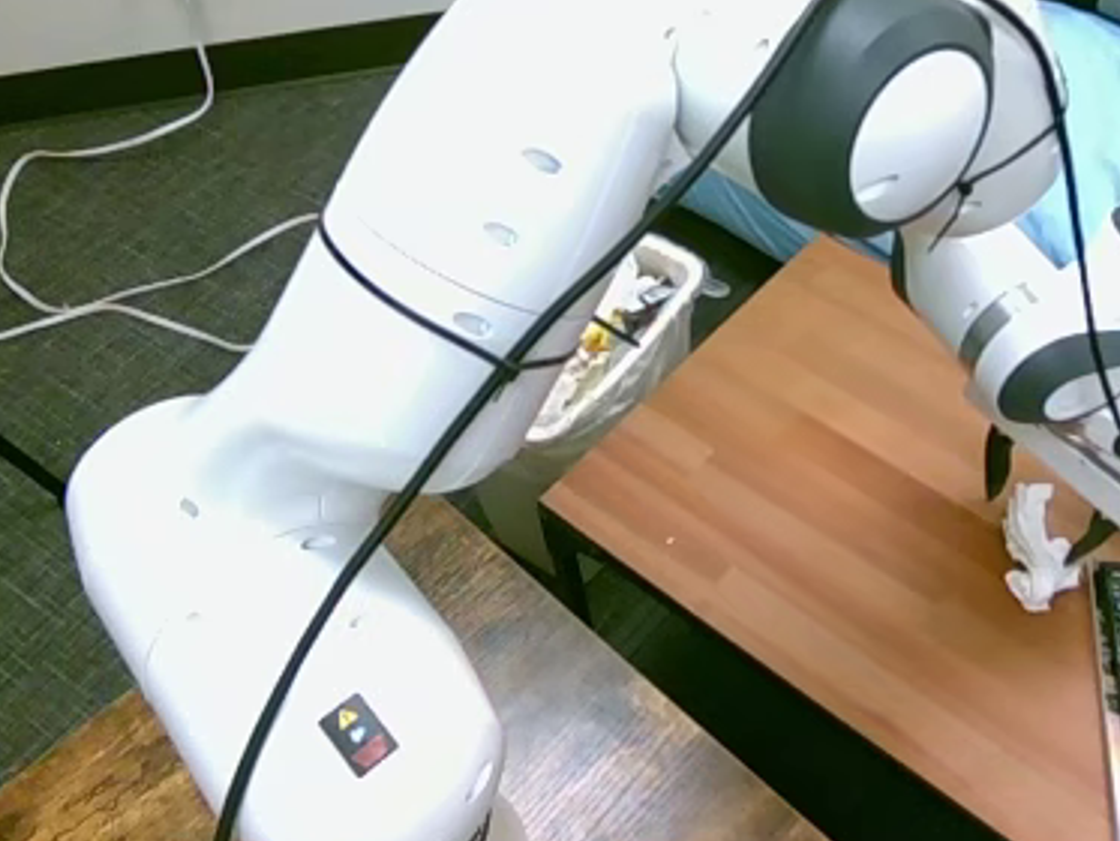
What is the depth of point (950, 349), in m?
0.82
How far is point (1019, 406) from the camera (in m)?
0.77
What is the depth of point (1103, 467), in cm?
90.4
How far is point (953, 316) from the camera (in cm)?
80.3
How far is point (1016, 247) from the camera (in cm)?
81.0
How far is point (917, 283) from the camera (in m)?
0.83
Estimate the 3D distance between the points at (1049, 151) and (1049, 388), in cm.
22.5
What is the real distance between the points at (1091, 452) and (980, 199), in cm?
39.1
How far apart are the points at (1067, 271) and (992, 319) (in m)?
0.06
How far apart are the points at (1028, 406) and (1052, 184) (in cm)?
21.2
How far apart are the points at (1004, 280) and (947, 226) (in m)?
0.18
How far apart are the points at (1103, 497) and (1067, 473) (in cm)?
3.4
